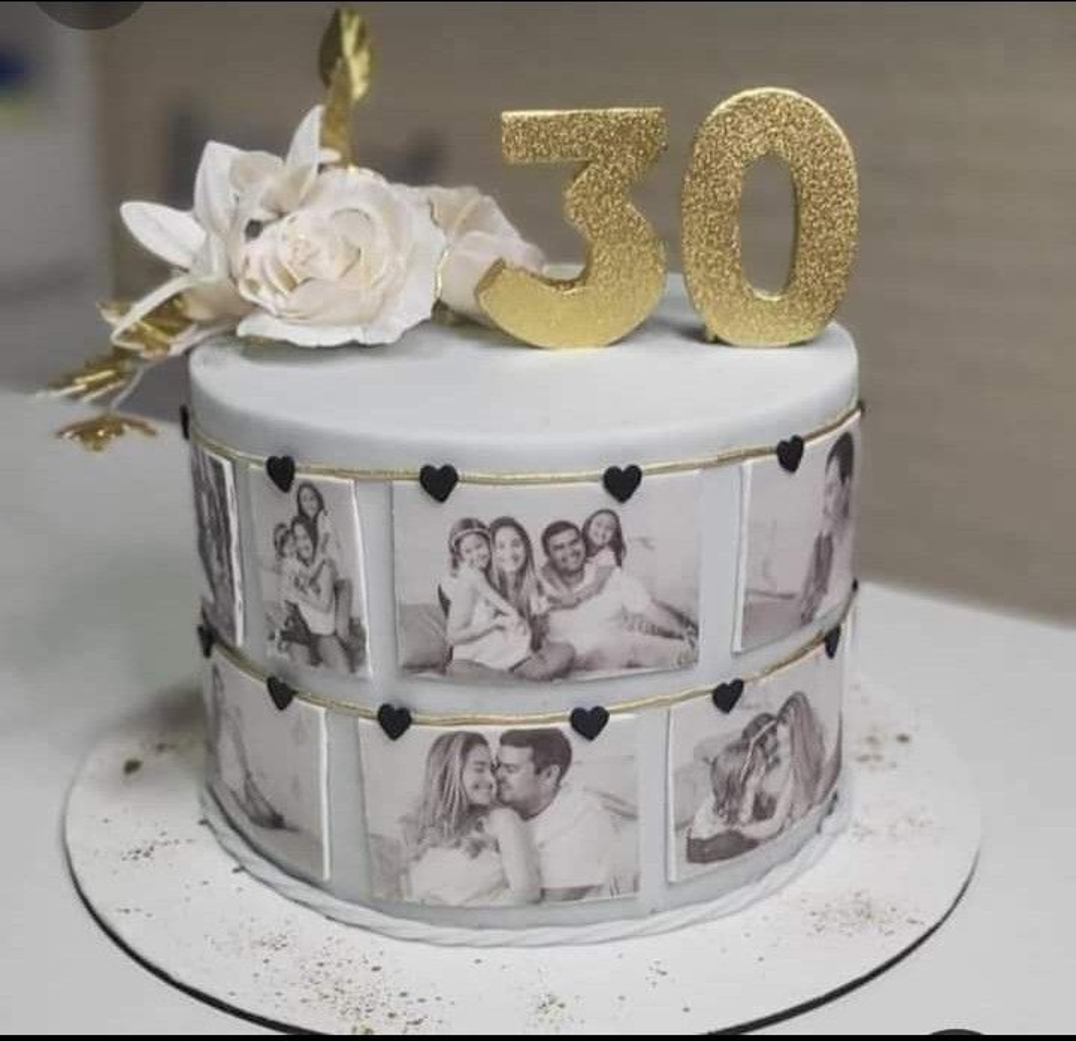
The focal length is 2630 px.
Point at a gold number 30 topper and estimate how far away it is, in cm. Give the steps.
Pixel: (703, 223)
Edge pixels: (481, 280), (858, 196)
Span in pixels = √((858 - 481)² + (280 - 196)²) = 386 px
Physical span ≈ 11.7 cm
Distance from the camera = focal length × physical span / span in pixels = 2630 × 11.7 / 386 = 79.7 cm
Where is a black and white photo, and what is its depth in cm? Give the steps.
Pixel: (546, 579)
Edge pixels: (396, 588), (695, 573)
Span in pixels = √((695 - 396)² + (588 - 573)²) = 299 px
Physical span ≈ 8.4 cm
Distance from the camera = focal length × physical span / span in pixels = 2630 × 8.4 / 299 = 73.9 cm
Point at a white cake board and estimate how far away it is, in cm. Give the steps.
Pixel: (522, 984)
Edge pixels: (96, 910), (955, 902)
Span in pixels = √((955 - 96)² + (910 - 902)²) = 859 px
Physical span ≈ 25.4 cm
Distance from the camera = focal length × physical span / span in pixels = 2630 × 25.4 / 859 = 77.8 cm
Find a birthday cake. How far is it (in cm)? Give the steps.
Pixel: (514, 524)
Edge pixels: (357, 23), (589, 935)
Span in pixels = √((589 - 357)² + (935 - 23)²) = 941 px
Physical span ≈ 27.7 cm
Distance from the camera = focal length × physical span / span in pixels = 2630 × 27.7 / 941 = 77.4 cm
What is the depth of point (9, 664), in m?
0.962
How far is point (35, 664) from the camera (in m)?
0.963
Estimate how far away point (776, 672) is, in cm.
78.0
